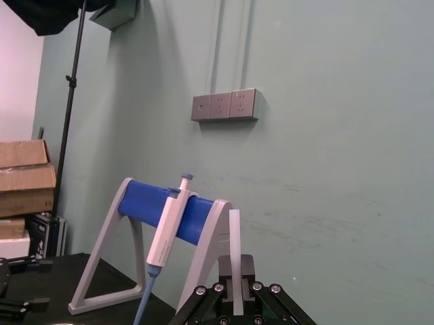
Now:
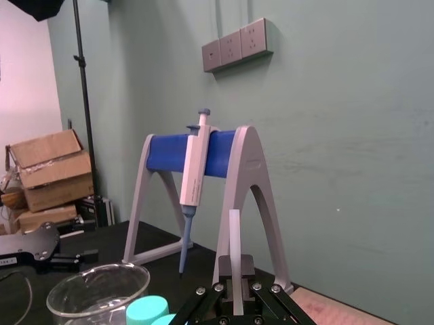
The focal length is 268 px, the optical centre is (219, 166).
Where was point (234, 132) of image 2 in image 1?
[212, 203]
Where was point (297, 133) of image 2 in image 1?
[267, 197]
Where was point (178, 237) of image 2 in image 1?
[135, 283]
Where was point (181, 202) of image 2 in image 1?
[148, 261]
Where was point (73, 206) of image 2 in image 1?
[22, 221]
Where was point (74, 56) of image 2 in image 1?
[67, 76]
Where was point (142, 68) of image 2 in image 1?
[131, 99]
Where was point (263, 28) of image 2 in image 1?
[252, 96]
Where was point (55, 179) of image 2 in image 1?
[10, 188]
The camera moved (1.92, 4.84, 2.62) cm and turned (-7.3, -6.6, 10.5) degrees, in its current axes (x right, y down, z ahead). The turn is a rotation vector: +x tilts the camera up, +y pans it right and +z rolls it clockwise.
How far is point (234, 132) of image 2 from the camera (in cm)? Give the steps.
In image 1: (212, 203)
Lens distortion: small
Without the rotation = (212, 203) rotated by (7.3, 6.6, -10.5) degrees = (246, 167)
Parallax in y = 167 - 132 = 35 px
Pixels from centre = 167 - 166 = 1 px
Depth = (focal length * move down - pixels from centre * move ahead) / parallax = (268 * 4.84 - 1 * 2.62) / 35 = (1297.12 - 2.62) / 35 = 1294.5 / 35 = 37.0 cm
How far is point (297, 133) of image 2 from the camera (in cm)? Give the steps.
In image 1: (267, 197)
Lens distortion: small
Without the rotation = (267, 197) rotated by (7.3, 6.6, -10.5) degrees = (301, 151)
Parallax in y = 151 - 133 = 18 px
Pixels from centre = 151 - 166 = -15 px
Depth = (focal length * move down - pixels from centre * move ahead) / parallax = (268 * 4.84 - (-15) * 2.62) / 18 = (1297.12 - (-39.3)) / 18 = 1336.42 / 18 = 74.2 cm
